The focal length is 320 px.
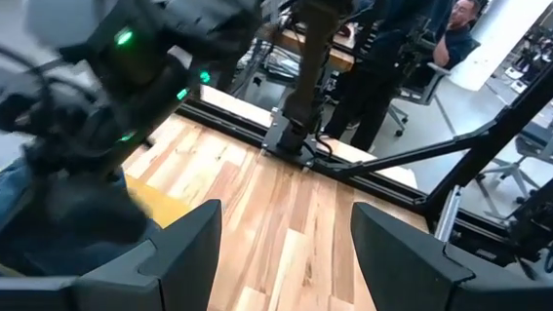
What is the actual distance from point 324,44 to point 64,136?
415 mm

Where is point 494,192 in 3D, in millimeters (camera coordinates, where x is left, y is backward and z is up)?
(-2084, -3062, -356)

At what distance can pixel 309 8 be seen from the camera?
47.8cm

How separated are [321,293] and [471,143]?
17.11 inches

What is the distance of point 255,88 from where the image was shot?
2685 mm

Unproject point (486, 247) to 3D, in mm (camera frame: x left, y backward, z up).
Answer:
(-510, -777, -224)

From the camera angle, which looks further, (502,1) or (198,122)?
(502,1)

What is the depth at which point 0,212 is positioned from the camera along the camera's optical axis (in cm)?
29.0

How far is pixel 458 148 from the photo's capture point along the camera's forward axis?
0.665 meters

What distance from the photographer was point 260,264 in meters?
0.505

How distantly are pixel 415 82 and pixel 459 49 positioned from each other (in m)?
0.511

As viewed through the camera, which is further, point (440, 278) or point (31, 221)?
point (31, 221)

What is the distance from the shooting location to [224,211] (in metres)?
0.568

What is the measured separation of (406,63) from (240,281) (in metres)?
1.669

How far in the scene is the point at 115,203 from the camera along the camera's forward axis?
21.6 centimetres

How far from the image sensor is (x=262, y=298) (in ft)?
1.512

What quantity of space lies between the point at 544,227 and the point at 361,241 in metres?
0.887

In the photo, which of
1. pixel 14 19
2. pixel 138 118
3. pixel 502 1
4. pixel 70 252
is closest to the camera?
pixel 138 118

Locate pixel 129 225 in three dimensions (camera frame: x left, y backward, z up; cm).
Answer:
(10.8, -22.6, -5.2)

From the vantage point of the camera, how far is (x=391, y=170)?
0.879 meters

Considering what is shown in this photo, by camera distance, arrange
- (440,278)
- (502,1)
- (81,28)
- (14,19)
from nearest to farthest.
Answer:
(440,278) → (81,28) → (14,19) → (502,1)

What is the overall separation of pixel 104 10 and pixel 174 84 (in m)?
0.076
